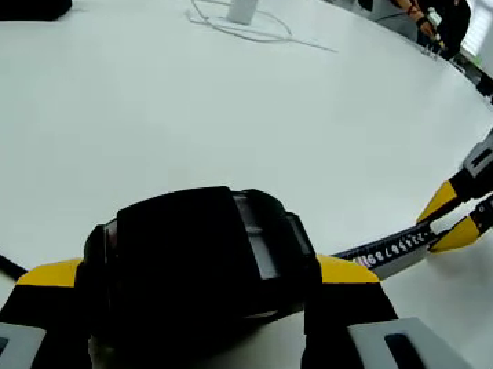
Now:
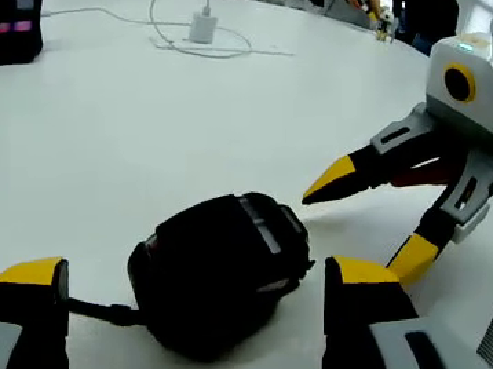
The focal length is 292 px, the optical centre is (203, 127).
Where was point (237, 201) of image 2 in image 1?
[231, 197]
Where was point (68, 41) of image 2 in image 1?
[99, 4]
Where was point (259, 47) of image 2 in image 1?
[299, 37]
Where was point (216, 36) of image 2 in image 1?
[256, 19]
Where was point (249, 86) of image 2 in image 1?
[284, 74]
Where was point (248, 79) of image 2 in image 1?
[283, 67]
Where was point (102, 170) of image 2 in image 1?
[104, 137]
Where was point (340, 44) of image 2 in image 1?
[384, 50]
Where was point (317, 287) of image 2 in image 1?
hidden
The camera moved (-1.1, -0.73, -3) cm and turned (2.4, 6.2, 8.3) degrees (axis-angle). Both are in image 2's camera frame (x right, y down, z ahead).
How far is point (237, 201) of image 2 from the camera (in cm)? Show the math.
Same point in image 1: (231, 197)
Lens distortion: small
Corrected for the turn = (231, 197) rotated by (-2.4, -6.2, -8.3) degrees = (210, 207)
Parallax in x = 210 − 237 = -27 px
Pixels from centre = 210 − 203 = 7 px
Depth = (focal length × move right − pixels from centre × move ahead) / parallax = (292 × (-1.1) − 7 × (-3)) / (-27) = (-321.2 − (-21)) / (-27) = -300.2 / (-27) = 11.1 cm
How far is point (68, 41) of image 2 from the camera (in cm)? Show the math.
Same point in image 1: (99, 4)
Lens distortion: too large to triangulate
Depth by eye ≈ 45.3 cm
